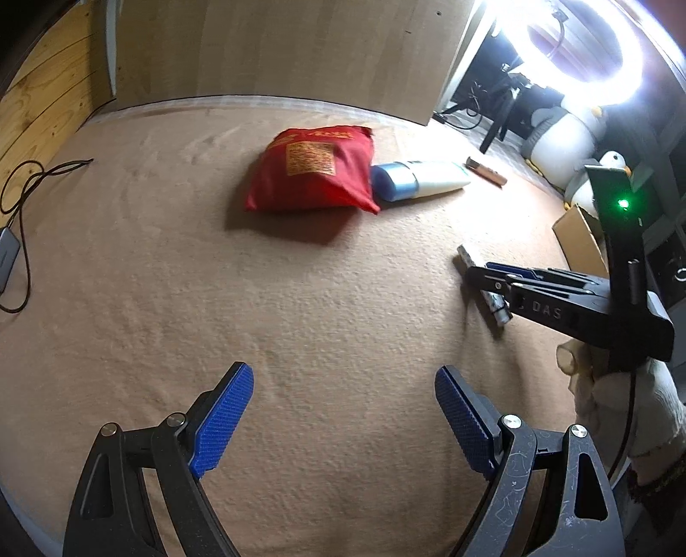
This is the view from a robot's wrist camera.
From where this photo was taken, how far away is point [343, 240]?
(A) 0.21 metres (B) 0.42 metres (C) 1.65 metres (D) 0.83 metres
Answer:
A
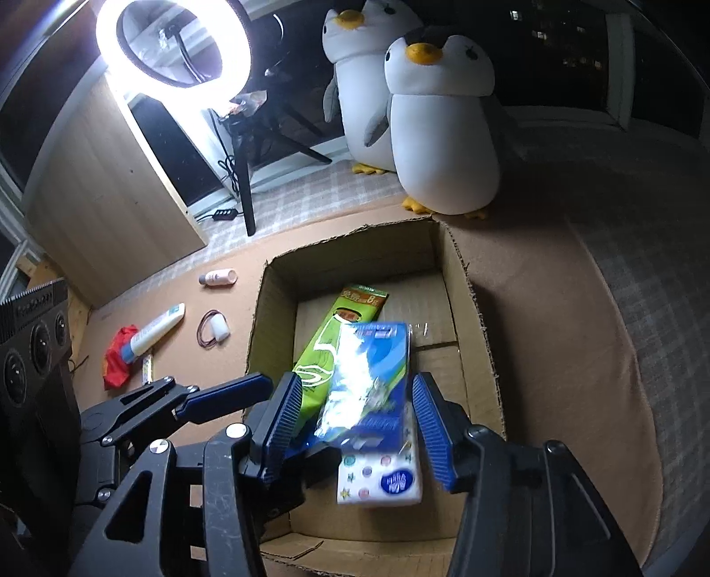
From where this photo was taken, how far away is point [543, 379]?
(A) 0.18 metres (B) 0.73 metres (C) 0.46 metres (D) 0.29 metres
Answer:
A
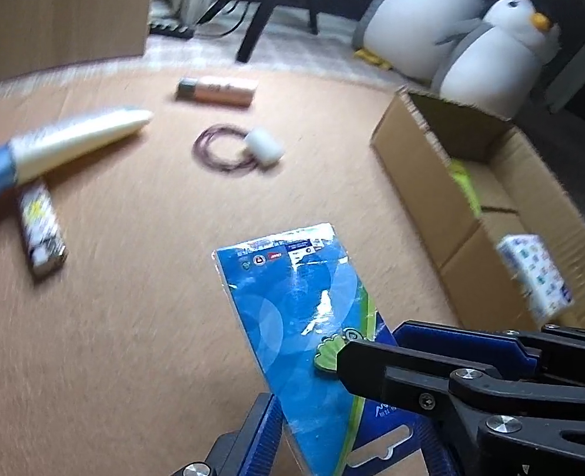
From where this photo was taken, how far away is point [306, 306]?
(A) 0.10 metres (B) 0.14 metres
Answer:
B
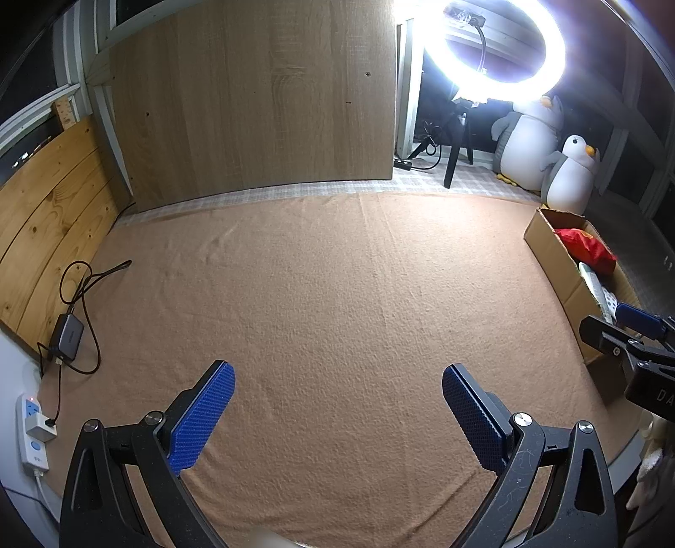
From where this photo was taken, how far away is point [230, 231]?
(A) 0.38 metres (B) 1.32 metres (C) 0.70 metres
Answer:
A
